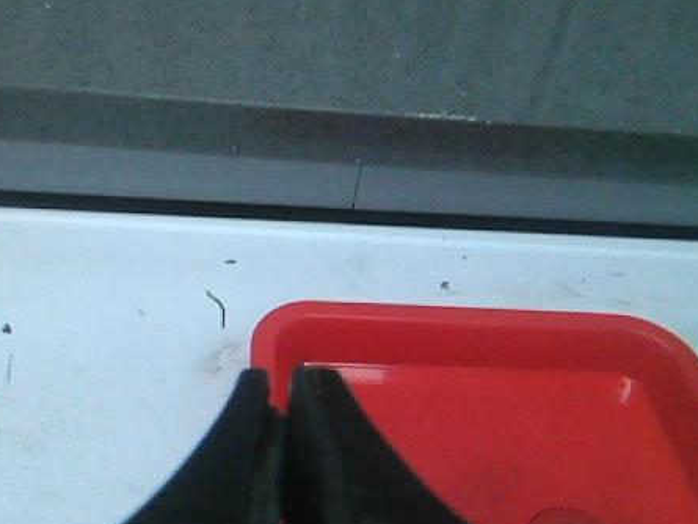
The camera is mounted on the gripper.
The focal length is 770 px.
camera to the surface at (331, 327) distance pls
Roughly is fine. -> approximately 18 in
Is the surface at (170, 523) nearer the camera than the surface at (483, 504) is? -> yes
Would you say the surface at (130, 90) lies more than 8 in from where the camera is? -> yes
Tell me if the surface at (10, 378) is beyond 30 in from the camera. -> no
